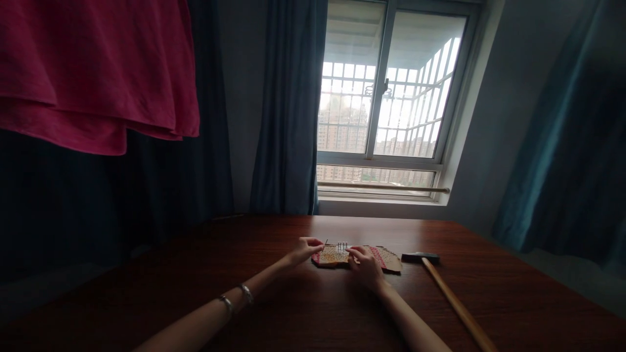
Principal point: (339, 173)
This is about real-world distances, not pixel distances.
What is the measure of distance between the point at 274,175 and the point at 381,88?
0.96m

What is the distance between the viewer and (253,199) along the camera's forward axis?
0.94m

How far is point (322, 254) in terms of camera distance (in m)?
0.49

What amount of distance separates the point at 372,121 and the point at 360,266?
39.63 inches

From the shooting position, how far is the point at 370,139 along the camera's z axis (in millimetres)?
1063

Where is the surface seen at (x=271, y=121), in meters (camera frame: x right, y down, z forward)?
(-0.343, -0.349, 0.769)

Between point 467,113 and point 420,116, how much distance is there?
55.7 centimetres

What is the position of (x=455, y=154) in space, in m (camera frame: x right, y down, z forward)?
(0.818, -0.177, 1.073)

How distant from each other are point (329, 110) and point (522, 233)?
6.462ft

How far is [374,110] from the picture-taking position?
1.00m

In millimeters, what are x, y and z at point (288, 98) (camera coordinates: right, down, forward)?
(-246, -478, 736)

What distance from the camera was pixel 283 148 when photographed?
0.79 m

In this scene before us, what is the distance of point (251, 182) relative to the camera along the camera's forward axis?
0.95 m

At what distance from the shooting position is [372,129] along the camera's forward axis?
102.1cm

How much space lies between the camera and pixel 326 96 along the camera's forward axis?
1586mm

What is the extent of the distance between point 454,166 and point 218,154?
144.9 centimetres

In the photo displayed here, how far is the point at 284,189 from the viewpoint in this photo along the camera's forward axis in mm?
853
